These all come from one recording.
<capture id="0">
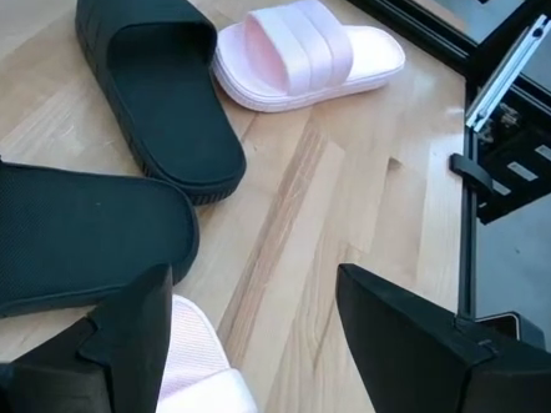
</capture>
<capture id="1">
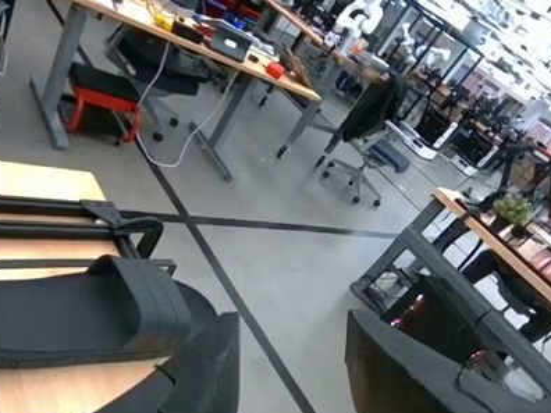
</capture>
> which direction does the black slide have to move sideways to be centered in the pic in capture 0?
Right
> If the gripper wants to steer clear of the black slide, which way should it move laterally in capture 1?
Right
